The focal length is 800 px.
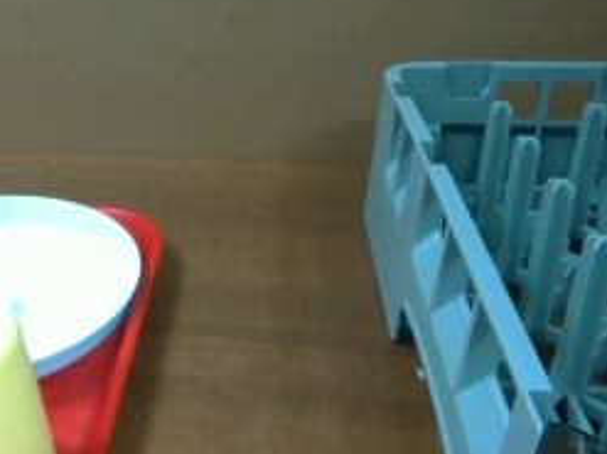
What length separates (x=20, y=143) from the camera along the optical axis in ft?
2.082

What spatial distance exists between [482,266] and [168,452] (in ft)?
0.519

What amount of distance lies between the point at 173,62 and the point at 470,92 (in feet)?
0.716

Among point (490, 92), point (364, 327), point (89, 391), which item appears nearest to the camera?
point (89, 391)

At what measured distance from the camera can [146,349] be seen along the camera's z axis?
16.60 inches

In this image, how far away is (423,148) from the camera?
0.419m

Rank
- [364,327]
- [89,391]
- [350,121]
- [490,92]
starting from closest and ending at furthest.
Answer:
1. [89,391]
2. [364,327]
3. [490,92]
4. [350,121]

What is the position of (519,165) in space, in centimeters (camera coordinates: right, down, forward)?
(11.5, -3.5, 46.8)

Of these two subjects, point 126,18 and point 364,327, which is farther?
point 126,18

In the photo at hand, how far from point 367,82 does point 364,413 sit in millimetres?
296

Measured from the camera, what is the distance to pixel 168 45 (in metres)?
0.598

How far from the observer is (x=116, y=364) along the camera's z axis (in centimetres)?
38.7

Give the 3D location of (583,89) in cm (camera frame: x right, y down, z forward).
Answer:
(17.7, -9.1, 55.6)

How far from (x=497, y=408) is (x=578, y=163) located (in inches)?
10.04

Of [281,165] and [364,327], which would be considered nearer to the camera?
[364,327]

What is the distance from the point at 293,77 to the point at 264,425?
31.0 centimetres

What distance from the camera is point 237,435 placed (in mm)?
374

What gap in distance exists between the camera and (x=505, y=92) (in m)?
0.549

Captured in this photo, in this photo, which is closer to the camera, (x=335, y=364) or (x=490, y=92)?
(x=335, y=364)

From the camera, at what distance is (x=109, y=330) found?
40.4cm

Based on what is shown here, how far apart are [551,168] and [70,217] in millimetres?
305

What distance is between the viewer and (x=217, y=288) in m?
0.479

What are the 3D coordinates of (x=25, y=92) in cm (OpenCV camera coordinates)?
(-22.4, -10.9, 61.3)
